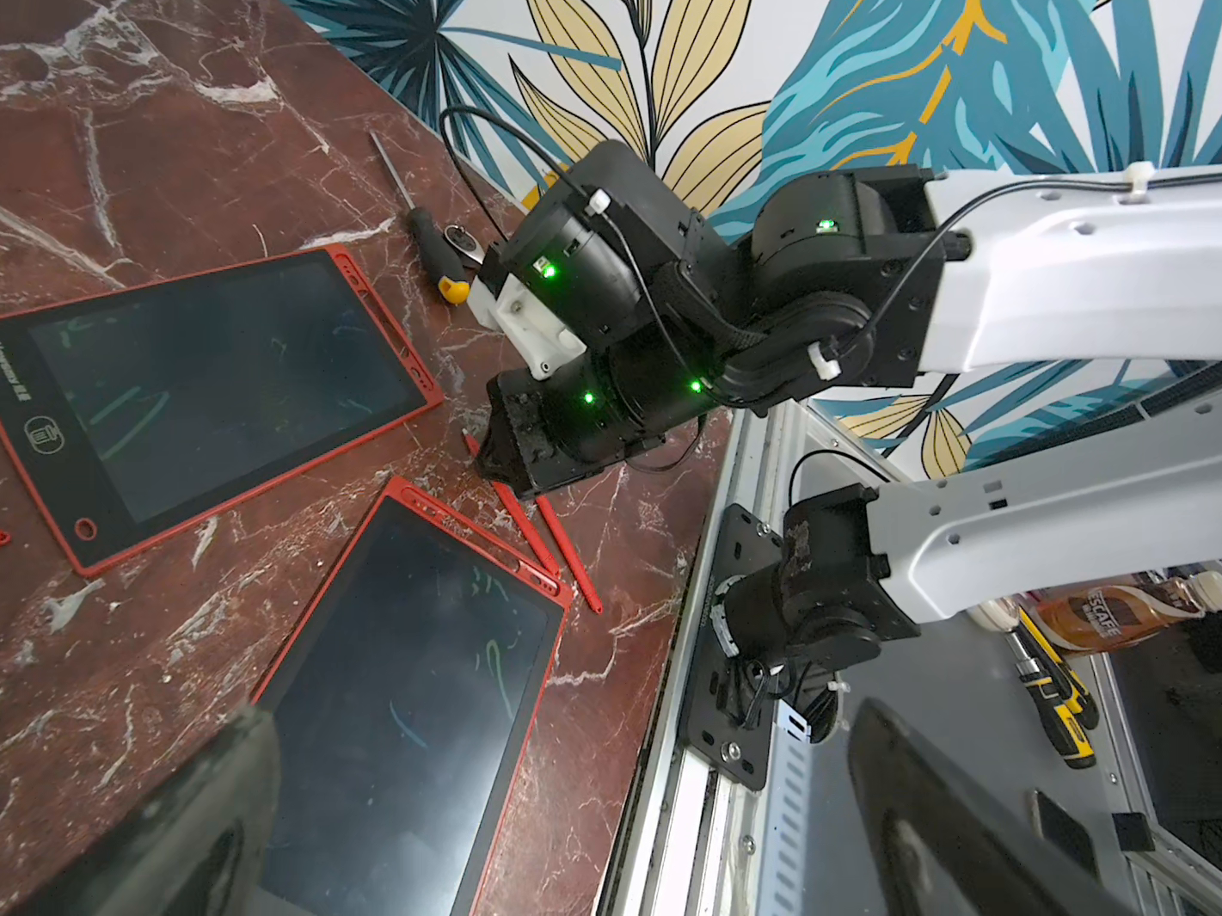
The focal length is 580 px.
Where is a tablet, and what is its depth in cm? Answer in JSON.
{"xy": [165, 394], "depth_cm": 33.1}
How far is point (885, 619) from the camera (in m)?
0.341
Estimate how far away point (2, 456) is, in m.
0.283
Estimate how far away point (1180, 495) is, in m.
0.254
